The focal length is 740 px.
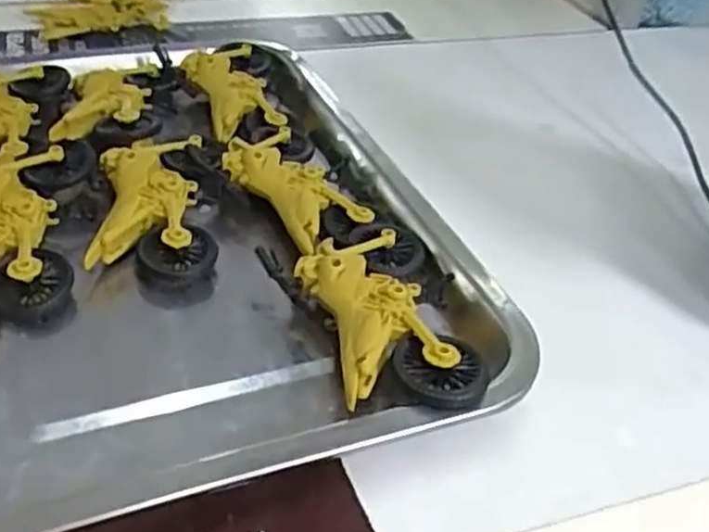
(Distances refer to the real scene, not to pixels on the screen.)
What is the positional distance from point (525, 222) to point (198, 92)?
21.8 cm

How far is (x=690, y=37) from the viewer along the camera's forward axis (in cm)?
69.6

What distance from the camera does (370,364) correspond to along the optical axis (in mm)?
290

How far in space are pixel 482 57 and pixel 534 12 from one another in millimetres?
111

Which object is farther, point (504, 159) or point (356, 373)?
point (504, 159)

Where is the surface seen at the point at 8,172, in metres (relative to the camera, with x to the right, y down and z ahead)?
(-0.172, -0.046, 0.353)

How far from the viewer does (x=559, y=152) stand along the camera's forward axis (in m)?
0.493

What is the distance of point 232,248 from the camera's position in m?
0.380

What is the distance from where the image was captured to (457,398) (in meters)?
0.287

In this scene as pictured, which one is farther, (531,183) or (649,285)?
(531,183)

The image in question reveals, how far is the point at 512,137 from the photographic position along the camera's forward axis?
1.663 feet

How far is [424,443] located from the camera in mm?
304

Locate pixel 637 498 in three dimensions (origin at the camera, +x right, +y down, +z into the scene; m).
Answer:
(0.110, 0.090, 0.304)

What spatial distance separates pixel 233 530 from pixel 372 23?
0.460m

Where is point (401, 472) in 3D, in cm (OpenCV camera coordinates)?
(1.8, 7.9, 29.3)

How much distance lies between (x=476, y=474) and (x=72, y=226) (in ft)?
0.732

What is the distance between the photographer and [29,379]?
29.8cm

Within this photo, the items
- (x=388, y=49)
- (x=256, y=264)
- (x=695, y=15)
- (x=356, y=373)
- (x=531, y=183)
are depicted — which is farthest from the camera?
(x=695, y=15)

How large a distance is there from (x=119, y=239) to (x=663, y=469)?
0.842 ft

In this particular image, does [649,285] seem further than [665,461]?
Yes

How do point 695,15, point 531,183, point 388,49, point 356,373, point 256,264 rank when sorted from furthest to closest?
point 695,15 > point 388,49 > point 531,183 > point 256,264 > point 356,373

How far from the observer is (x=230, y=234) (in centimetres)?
39.3

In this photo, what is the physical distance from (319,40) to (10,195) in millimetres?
303
